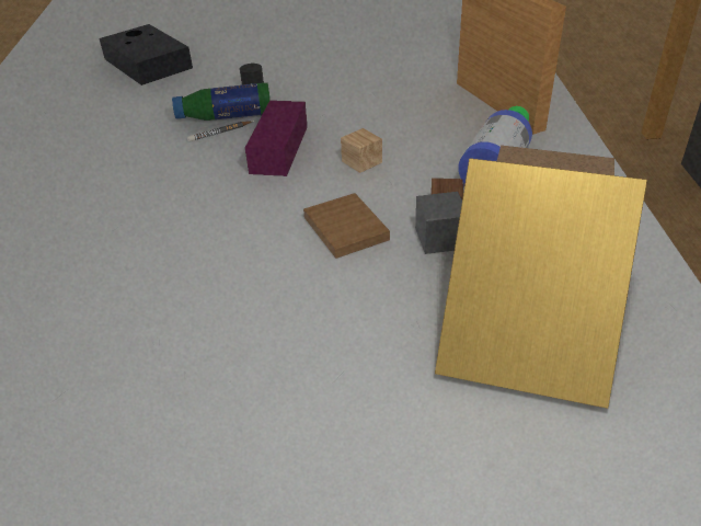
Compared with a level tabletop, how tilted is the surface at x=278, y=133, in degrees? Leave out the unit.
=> 0
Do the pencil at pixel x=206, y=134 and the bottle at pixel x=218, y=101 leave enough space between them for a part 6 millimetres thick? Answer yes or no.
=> yes
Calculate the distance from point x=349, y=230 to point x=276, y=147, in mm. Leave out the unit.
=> 165
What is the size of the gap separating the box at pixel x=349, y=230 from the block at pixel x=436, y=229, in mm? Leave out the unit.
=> 31
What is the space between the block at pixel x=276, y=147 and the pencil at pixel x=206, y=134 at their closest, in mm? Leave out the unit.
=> 28
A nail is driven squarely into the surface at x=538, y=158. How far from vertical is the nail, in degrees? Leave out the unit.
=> 0
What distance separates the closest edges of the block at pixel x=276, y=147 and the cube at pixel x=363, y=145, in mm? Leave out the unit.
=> 62
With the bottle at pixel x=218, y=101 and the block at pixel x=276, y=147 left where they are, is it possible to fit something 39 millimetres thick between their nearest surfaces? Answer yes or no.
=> no
